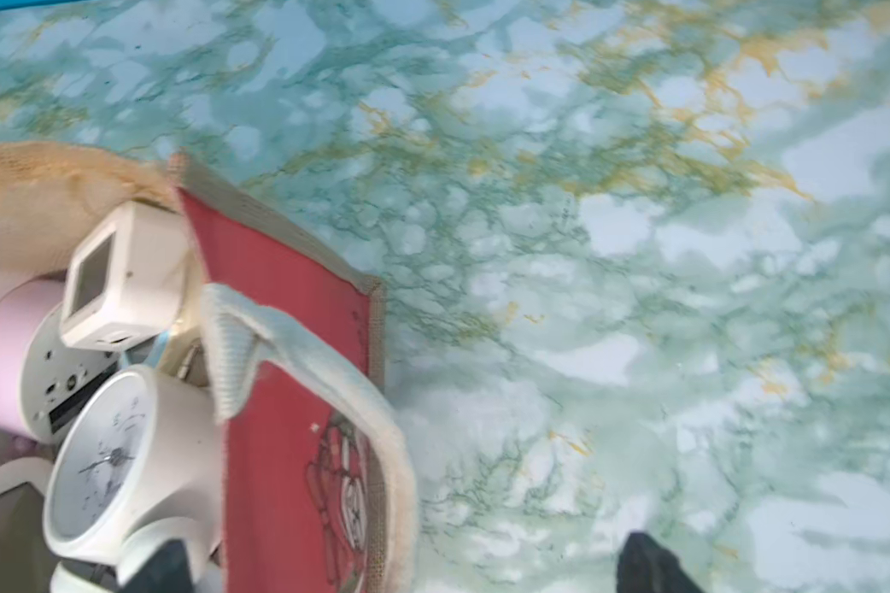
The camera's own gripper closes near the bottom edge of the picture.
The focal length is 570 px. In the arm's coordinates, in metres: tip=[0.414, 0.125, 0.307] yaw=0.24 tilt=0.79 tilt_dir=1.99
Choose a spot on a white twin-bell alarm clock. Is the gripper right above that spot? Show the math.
White twin-bell alarm clock: at (114, 461)
Spot straight below the gripper: (461, 477)
Gap right in the picture ≈ -0.136 m
Gap up in the picture ≈ 0.012 m
Picture right, in the arm's axes = (cos(yaw), sin(yaw)) = (cos(0.24), sin(0.24)) = (0.971, 0.238)
Picture up, in the arm's axes = (-sin(yaw), cos(yaw)) = (-0.238, 0.971)
Move = gap right × picture right + gap up × picture up = -0.136 × (0.971, 0.238) + 0.012 × (-0.238, 0.971) = (-0.135, -0.021) m
New position = tip + move = (0.414, 0.125) + (-0.135, -0.021) = (0.279, 0.104) m
Length of the move = √((-0.135)² + (-0.021)²) = 0.137 m
Lined up (within 0.02 m)? 0.137 ≥ 0.02, so no
